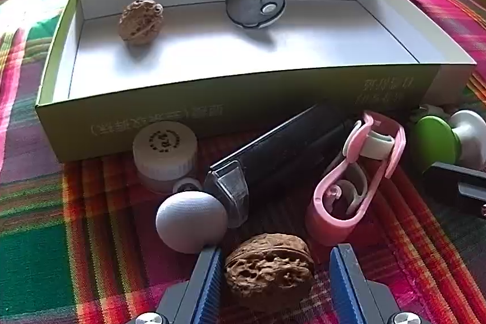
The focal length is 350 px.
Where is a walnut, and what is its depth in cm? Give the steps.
Location: (269, 270)
Opposite edges: (224, 274), (314, 271)
Apparent span = √((314 - 224)² + (274 - 271)²) = 90 px
True span ≈ 2.9 cm
Distance = focal length · true span / apparent span = 350 · 2.9 / 90 = 11.3 cm
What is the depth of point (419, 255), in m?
0.140
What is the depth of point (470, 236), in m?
0.150
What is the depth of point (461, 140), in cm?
15.1
